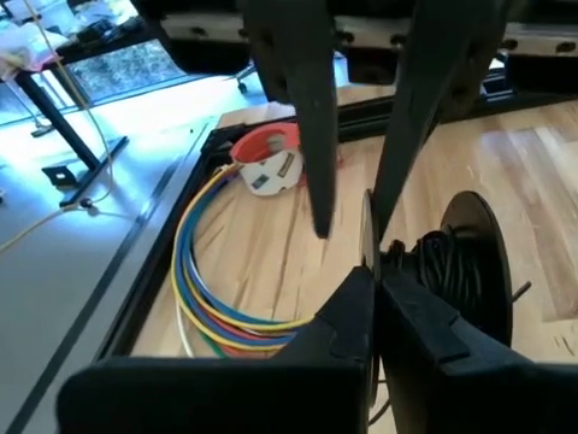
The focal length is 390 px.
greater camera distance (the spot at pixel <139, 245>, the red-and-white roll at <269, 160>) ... The spot at pixel <139, 245>.
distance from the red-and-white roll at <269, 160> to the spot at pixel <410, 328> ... 0.42 m.
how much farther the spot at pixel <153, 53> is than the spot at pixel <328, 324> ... 3.33 m.
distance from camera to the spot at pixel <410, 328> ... 0.07 m.
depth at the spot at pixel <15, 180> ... 3.22 m.
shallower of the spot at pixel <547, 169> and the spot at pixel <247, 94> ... The spot at pixel <547, 169>.
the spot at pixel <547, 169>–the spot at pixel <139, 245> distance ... 1.98 m.
